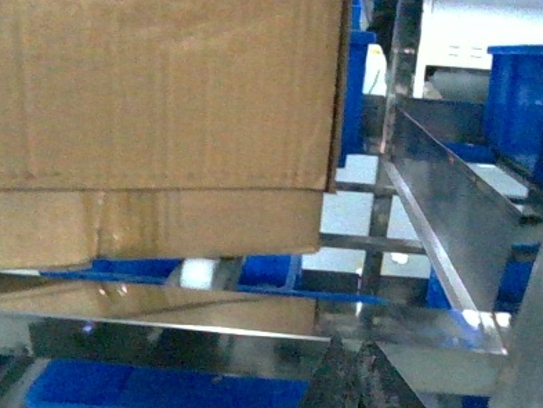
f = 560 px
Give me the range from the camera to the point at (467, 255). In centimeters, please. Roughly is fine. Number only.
47
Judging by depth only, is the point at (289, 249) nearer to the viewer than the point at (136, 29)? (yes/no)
no
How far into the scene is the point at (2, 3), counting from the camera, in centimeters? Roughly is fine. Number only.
31
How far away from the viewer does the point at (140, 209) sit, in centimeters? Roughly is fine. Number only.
36
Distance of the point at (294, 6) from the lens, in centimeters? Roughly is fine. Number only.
35
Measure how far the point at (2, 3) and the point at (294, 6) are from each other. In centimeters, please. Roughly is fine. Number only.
16
